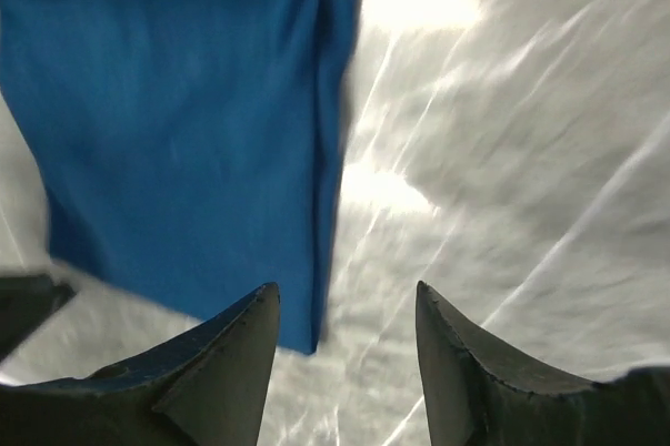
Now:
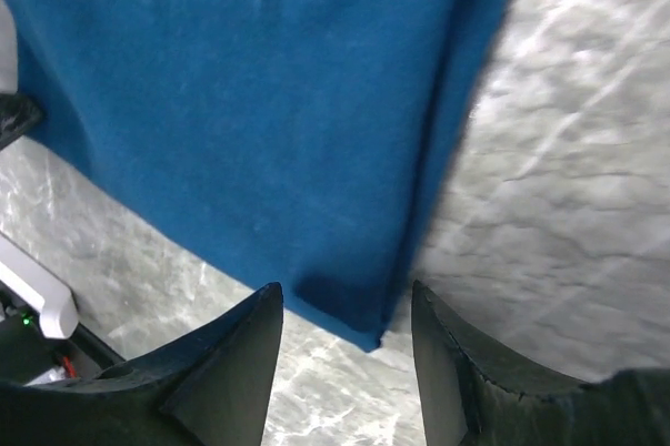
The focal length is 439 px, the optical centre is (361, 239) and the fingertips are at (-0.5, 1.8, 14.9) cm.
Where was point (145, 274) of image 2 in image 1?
[135, 347]
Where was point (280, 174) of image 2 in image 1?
[239, 254]
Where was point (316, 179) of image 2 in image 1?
[261, 252]
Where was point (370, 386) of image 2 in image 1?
[316, 388]
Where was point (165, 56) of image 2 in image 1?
[160, 193]
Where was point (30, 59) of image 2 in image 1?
[60, 213]
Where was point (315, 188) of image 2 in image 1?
[261, 257]
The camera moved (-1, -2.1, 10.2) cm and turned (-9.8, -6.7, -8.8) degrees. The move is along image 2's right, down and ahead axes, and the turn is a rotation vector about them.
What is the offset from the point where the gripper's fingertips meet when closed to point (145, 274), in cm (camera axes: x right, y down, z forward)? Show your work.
In image 1: (135, 347)
Lens distortion: small
With the camera's turn undone = (135, 347) rotated by (9.8, 6.7, 8.8) degrees = (193, 237)
Shift in x = 193 - 145 = 48 px
Pixels from centre = 193 - 361 = -168 px
Depth = (focal length · move right - pixels from centre · move ahead) / shift = (439 · (-1) - (-168) · 10.2) / 48 = (-439 - (-1713.6)) / 48 = 1274.6 / 48 = 26.6 cm
Right of the camera ≈ -13.2 cm
Down from the camera ≈ 2.1 cm
From the fingertips = (right, down, depth) - fingertips = (-13.2, 2.1, 26.6) - (-0.5, 1.8, 14.9) = (-12.7, 0.3, 11.7) cm
Is that point where the fingertips would close? no
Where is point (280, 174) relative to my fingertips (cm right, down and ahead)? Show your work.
In image 1: (239, 254)
Lens distortion: small, but there's too little parallax to triangulate reliably
Estimated depth ≈ 15.4 cm
Right of the camera = (x - centre x) · depth / focal length = (280 - 361) · 15.4 / 439 = -2.8 cm
Down from the camera = (y - centre y) · depth / focal length = (174 - 239) · 15.4 / 439 = -2.3 cm
From the fingertips = (right, down, depth) - fingertips = (-2.8, -2.3, 15.4) - (-0.5, 1.8, 14.9) = (-2.3, -4.1, 0.5) cm
Is that point where the fingertips would close? no
